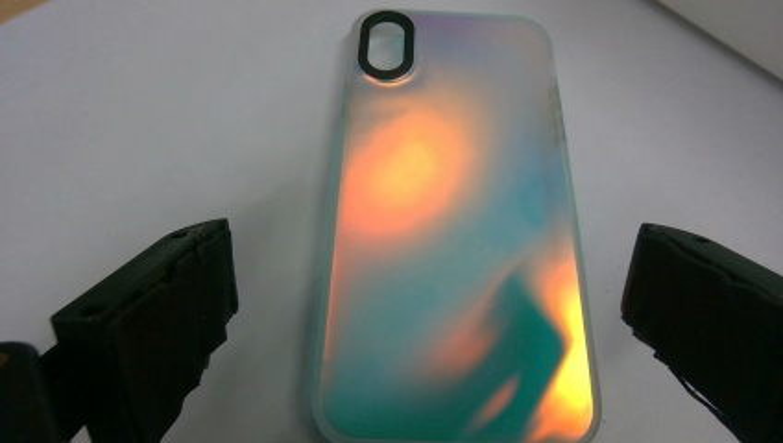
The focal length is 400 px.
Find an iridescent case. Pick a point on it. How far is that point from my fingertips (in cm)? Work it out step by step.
Where the fingertips would meet: pixel (425, 248), depth ≈ 11.4 cm
Iridescent case: pixel (455, 355), depth ≈ 11.4 cm
Forward = object depth - fingertip depth = 11.4 - 11.4 = 0.0 cm
Right of the fingertips ≈ 0.8 cm
Down from the fingertips ≈ 3.0 cm
Total distance = √(forward² + right² + down²) = √(0.0² + 0.8² + 3.0²) = 3.1 cm
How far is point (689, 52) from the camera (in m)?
0.161
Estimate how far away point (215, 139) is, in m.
0.137
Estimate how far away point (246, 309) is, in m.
0.116
